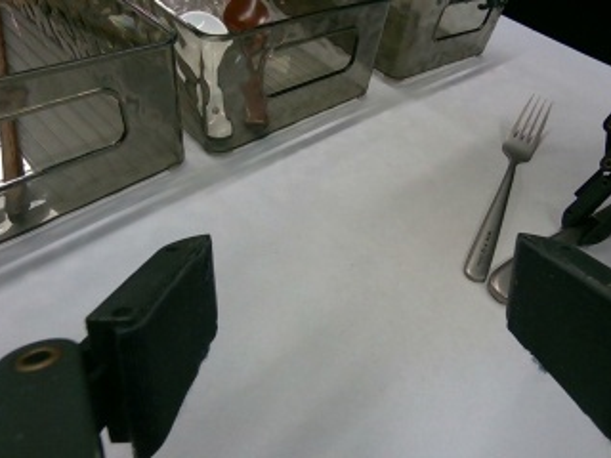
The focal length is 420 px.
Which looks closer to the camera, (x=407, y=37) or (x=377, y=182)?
(x=377, y=182)

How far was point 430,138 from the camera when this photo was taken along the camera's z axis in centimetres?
30.9

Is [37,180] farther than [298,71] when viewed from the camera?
No

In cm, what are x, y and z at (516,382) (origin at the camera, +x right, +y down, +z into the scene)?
(9.9, 7.2, 18.7)

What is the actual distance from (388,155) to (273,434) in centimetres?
19.5

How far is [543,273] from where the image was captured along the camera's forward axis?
8.3cm

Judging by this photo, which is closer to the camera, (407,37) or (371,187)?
(371,187)

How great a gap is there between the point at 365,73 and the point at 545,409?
24.9cm

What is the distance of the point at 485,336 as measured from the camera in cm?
20.1

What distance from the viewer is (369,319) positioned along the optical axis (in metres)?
0.200

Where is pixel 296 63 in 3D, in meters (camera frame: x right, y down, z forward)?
(-0.005, -0.109, 0.274)

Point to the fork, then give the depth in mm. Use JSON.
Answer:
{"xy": [503, 201], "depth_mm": 269}

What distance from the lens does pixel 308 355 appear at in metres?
0.185

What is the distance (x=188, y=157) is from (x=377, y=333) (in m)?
0.155

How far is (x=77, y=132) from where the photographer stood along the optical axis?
0.256 m

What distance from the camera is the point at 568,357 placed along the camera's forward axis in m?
0.078

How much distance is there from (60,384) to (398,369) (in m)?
0.154

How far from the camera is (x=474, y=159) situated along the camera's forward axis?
29.9 cm
